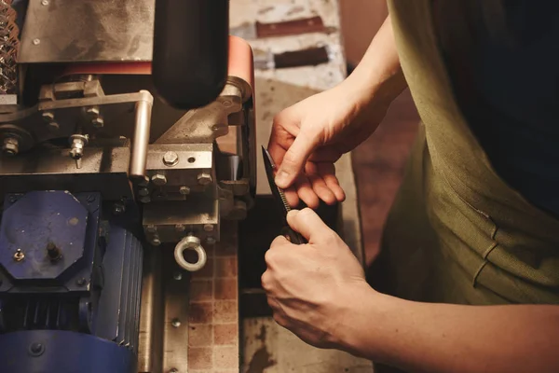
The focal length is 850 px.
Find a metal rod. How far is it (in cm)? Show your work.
Pixel: (141, 136)
Edge pixels: (136, 178), (146, 90)
Span in the image = √((146 − 136)² + (178 − 90)²) = 89 px
Physical span ≈ 8.4 cm
Distance from the camera = focal length × physical span ÷ span in the image = 850 × 8.4 ÷ 89 = 80.2 cm
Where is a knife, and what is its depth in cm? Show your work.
Pixel: (279, 200)
Edge pixels: (262, 146), (295, 243)
Span in the image = √((295 − 262)² + (243 − 146)²) = 102 px
Physical span ≈ 11.8 cm
Distance from the camera = focal length × physical span ÷ span in the image = 850 × 11.8 ÷ 102 = 98.3 cm
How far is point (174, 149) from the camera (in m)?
0.883
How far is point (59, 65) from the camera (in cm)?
85.6
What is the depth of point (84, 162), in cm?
85.5
